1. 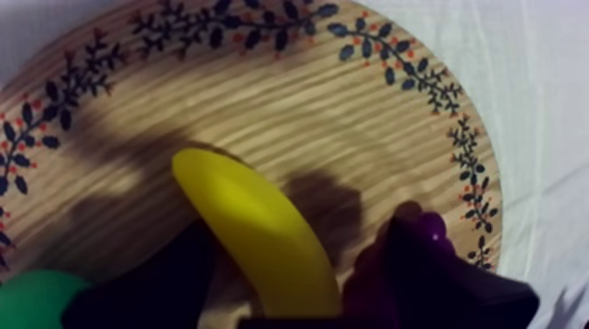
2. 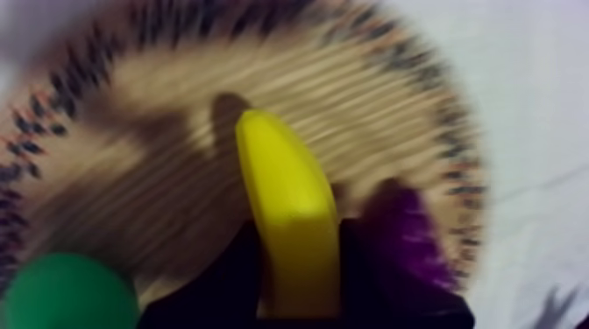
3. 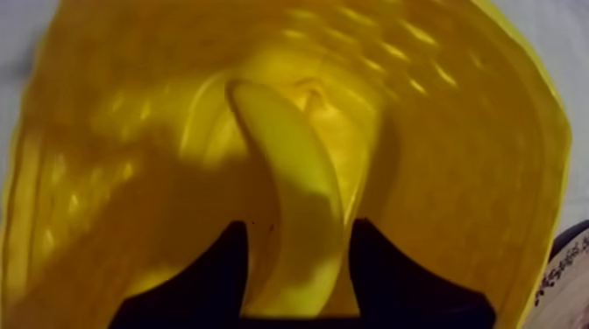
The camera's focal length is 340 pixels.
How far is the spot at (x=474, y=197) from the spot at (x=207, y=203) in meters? Approximately 0.132 m.
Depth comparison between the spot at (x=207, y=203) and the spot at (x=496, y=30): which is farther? Looks like the spot at (x=207, y=203).
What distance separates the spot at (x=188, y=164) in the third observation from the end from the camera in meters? Maybe 0.099 m.
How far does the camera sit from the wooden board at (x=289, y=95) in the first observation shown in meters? Estimated at 0.112 m.
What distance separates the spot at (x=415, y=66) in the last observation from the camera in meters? Looks like 0.145 m.
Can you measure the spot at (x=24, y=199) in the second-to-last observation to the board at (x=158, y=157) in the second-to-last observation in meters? Around 0.074 m.
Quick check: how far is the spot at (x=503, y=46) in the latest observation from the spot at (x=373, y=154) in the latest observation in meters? Around 0.091 m, point to point.
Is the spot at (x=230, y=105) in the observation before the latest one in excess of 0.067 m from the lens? Yes.
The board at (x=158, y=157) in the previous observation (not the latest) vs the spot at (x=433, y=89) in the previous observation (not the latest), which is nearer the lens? The board at (x=158, y=157) in the previous observation (not the latest).
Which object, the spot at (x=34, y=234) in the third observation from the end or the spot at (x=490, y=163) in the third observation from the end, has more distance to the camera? The spot at (x=490, y=163) in the third observation from the end is deeper.
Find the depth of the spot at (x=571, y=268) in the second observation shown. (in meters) I'd estimate 0.302 m.
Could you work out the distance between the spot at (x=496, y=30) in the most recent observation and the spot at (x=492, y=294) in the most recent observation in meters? I'd say 0.104 m.
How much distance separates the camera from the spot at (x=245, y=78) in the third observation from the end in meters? Depth: 0.107 m.
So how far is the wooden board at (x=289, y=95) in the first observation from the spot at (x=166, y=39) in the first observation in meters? The distance is about 0.045 m.
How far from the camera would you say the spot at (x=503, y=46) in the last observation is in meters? The camera is 0.109 m from the spot at (x=503, y=46) in the last observation.
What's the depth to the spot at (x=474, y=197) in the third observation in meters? Roughly 0.135 m from the viewpoint.
